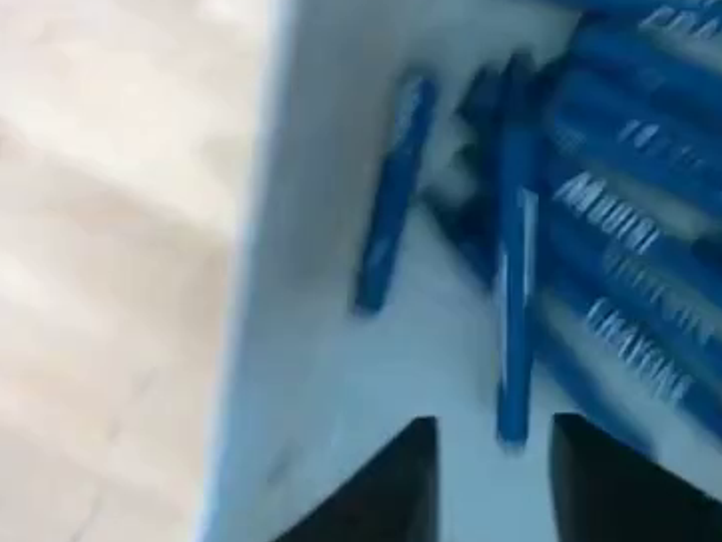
[INFO] claw alignment to the heaped blue pens seen at <665, 168> (mm): right by 36, up by 41
[INFO] fingers to the heaped blue pens seen at <665, 168> forward along the tool axis (mm): 34
